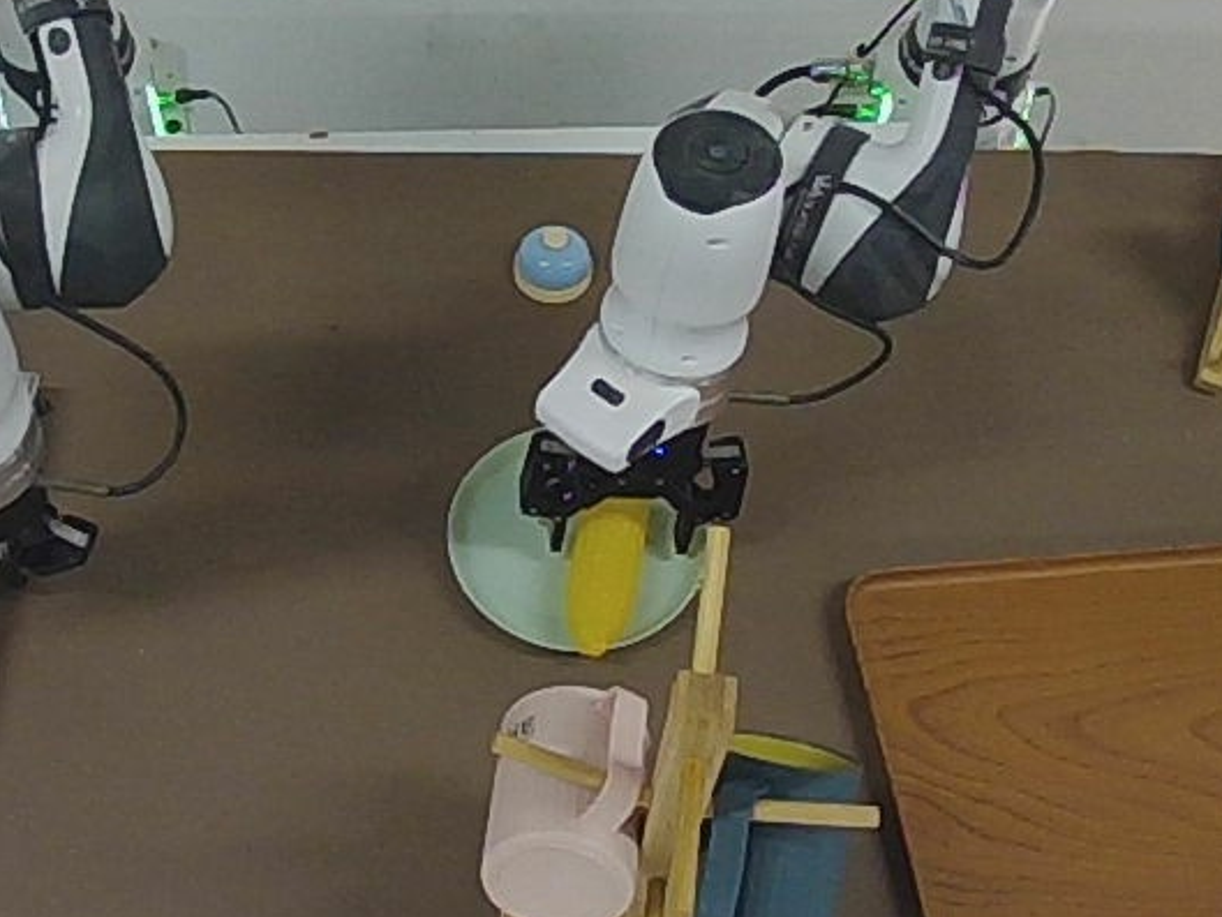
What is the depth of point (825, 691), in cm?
95.5
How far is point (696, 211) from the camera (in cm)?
73.5
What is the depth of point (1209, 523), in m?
1.03
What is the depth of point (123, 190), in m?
0.75
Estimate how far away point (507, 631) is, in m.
0.97
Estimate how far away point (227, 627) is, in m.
0.97
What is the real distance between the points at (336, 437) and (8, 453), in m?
0.34
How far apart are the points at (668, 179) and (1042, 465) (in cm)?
47.2
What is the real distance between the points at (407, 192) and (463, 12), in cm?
74.9
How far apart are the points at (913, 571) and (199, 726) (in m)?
0.50
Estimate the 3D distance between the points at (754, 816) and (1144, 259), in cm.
73.4
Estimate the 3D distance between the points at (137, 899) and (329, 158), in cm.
64.9
